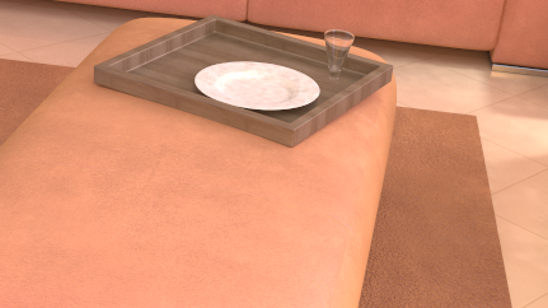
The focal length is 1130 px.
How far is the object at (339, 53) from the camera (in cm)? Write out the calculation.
Endpoints: (336, 29), (336, 77)
Actual span ≈ 9.5 cm
Apparent span = 77 − 29 = 48 px
Distance from the camera = focal length × actual span / apparent span = 1130 × 9.5 / 48 = 223.6 cm
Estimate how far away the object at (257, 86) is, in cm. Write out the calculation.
Endpoints: (194, 81), (320, 91)
Actual span ≈ 24.1 cm
Apparent span = √((320 − 194)² + (91 − 81)²) = 126 px
Distance from the camera = focal length × actual span / apparent span = 1130 × 24.1 / 126 = 216.1 cm
